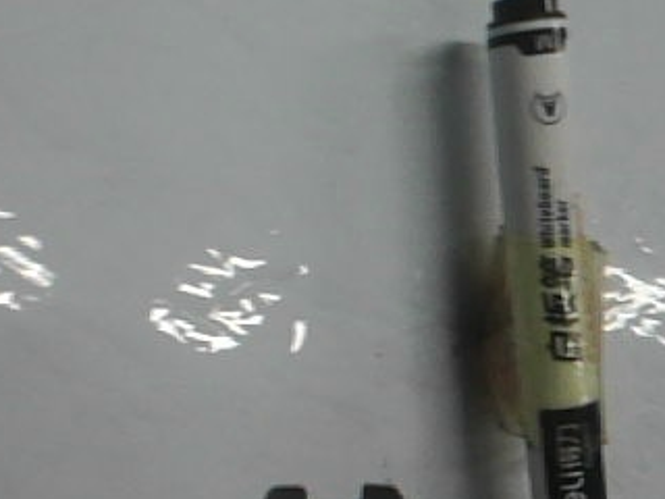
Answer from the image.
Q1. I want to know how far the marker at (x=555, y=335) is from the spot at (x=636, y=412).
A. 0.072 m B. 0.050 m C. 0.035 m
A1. B.

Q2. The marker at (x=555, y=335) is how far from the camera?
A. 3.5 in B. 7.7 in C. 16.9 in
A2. B.

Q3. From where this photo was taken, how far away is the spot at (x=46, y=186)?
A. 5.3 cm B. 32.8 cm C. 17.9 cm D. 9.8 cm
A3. C.

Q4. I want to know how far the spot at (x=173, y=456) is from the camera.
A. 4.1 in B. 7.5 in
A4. B.

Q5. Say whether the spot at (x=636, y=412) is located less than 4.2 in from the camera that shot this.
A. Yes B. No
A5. B.

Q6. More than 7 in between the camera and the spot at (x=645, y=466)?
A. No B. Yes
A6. B.

